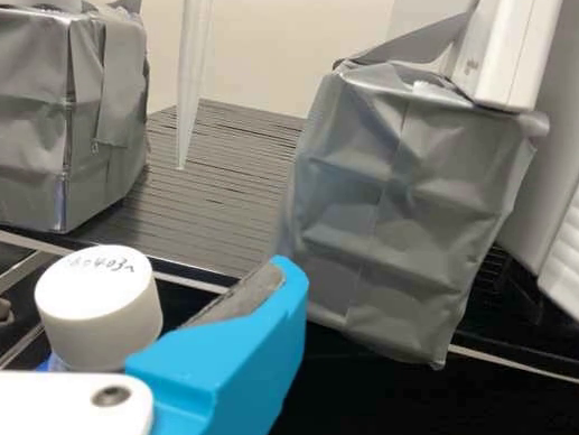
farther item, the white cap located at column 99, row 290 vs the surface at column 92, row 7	The surface at column 92, row 7
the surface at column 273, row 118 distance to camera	27in
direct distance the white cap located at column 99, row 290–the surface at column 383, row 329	5in
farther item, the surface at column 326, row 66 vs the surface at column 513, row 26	The surface at column 326, row 66
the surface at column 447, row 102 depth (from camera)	7in
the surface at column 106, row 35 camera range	10in
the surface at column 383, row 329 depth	9in
